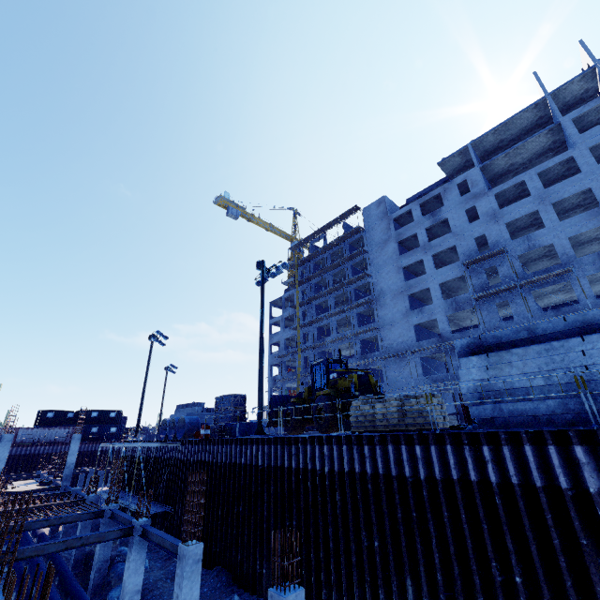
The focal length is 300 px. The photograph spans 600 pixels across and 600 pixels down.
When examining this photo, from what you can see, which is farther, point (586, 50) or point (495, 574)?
point (586, 50)

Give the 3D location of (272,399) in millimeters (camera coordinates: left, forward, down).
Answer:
(2008, 21781, 7249)

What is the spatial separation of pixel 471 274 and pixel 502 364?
2741cm

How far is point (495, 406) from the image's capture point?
898cm

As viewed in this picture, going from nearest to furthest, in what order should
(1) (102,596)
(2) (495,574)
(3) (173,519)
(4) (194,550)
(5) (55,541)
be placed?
(2) (495,574) < (4) (194,550) < (5) (55,541) < (1) (102,596) < (3) (173,519)

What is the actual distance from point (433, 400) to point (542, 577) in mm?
4818

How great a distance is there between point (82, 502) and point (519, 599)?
23953 millimetres

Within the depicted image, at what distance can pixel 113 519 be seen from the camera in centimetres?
1582

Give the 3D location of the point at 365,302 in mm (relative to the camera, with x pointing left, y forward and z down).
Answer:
(-9000, 41438, 324)

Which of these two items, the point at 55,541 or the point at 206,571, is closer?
the point at 55,541

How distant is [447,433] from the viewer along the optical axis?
915cm

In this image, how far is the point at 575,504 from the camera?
6.88 metres

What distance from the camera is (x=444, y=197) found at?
1486 inches

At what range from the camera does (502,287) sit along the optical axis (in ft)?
94.6

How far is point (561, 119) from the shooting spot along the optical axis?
3059 cm

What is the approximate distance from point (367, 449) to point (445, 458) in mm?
2763

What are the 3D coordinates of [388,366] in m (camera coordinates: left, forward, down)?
(-11.06, 37.44, 8.25)

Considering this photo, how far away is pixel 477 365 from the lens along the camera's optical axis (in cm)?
967

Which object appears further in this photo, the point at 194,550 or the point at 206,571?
the point at 206,571

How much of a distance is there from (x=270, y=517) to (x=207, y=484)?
6.11 meters

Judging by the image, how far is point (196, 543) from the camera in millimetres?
10234

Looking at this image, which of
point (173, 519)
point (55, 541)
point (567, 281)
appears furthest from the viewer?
point (567, 281)

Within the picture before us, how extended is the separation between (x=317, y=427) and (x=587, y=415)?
11.1 meters
